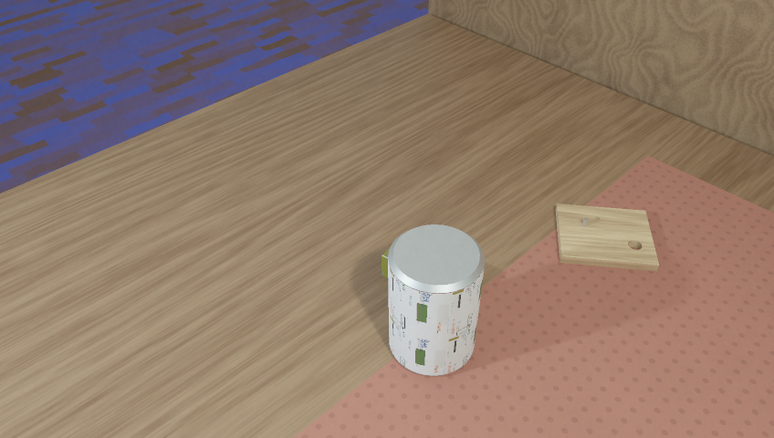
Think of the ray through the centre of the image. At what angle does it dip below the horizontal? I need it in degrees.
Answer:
41°
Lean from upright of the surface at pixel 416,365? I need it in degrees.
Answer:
0°
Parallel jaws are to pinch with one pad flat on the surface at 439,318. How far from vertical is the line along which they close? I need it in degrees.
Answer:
90°
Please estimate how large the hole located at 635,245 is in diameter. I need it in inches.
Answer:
0.5 in
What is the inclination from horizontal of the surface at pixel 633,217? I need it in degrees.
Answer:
0°
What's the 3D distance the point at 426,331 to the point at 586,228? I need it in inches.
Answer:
9.9 in
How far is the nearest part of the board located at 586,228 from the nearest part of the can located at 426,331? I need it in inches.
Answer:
5.0 in
